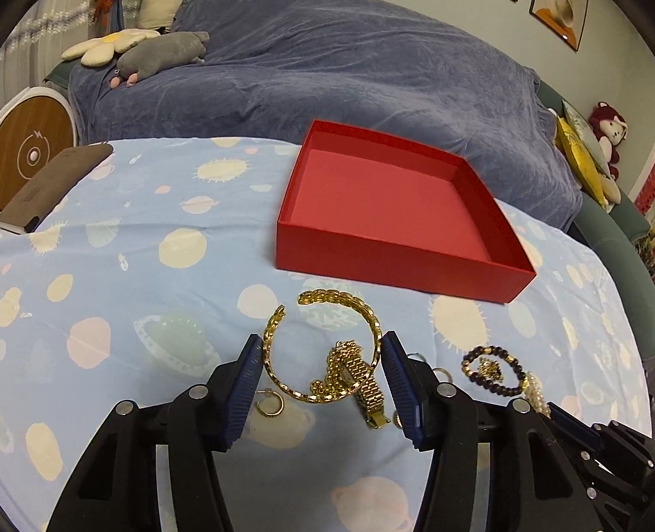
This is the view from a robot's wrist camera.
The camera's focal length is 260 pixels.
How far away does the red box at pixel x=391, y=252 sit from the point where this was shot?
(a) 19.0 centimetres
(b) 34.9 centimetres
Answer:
a
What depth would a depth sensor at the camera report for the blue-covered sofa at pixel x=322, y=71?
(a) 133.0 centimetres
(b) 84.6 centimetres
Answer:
b
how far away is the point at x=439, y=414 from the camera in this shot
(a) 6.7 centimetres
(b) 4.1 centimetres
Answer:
a
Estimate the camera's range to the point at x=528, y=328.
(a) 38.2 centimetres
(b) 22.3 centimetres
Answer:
b
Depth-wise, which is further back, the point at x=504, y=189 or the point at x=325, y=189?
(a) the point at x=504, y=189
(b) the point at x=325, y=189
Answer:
a
